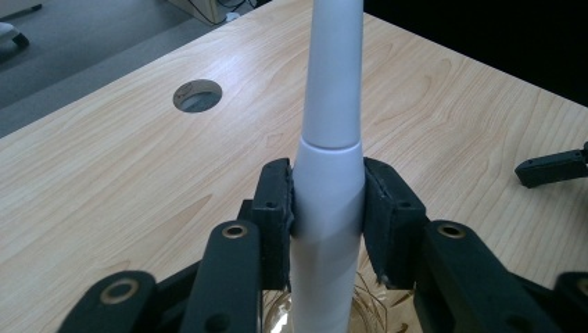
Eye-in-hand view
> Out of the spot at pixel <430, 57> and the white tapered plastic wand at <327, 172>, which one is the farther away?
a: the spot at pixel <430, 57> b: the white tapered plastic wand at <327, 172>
a
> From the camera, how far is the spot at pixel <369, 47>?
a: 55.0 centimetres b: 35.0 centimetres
b
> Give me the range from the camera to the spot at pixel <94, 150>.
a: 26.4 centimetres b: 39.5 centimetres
a
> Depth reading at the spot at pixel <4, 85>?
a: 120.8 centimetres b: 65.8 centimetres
a
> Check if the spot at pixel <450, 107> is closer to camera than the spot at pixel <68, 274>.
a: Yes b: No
b
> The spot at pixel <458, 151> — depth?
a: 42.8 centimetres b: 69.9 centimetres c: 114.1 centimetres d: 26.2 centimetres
d
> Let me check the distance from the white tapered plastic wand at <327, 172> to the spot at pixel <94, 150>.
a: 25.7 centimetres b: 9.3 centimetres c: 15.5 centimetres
a
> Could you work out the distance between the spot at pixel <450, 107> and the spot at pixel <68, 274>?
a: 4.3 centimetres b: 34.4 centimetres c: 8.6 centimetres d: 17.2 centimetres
b
